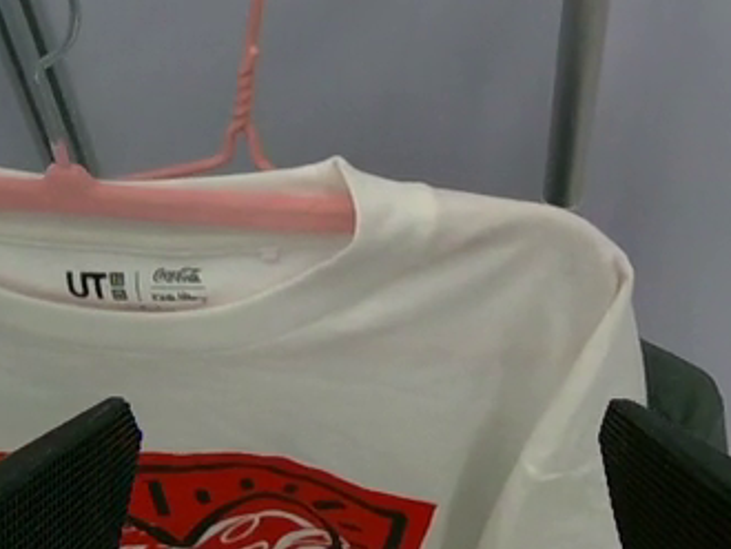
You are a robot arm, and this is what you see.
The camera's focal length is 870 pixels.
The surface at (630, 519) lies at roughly 5.3 in from the camera.
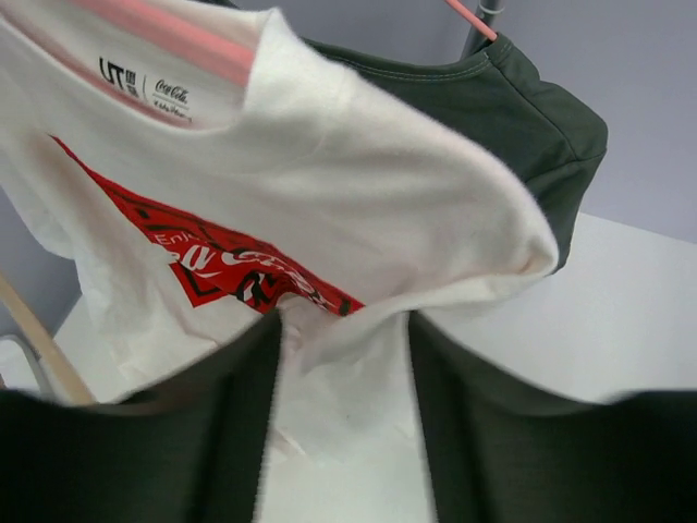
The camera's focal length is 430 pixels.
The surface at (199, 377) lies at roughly 3.4 in from the camera.
